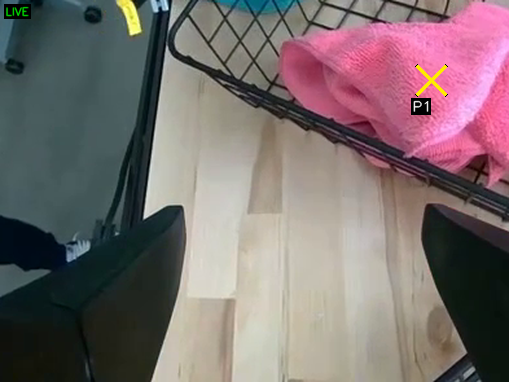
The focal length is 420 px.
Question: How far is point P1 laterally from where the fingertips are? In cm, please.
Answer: right 8.9 centimeters

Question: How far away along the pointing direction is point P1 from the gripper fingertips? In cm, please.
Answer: roughly 15.6 centimeters

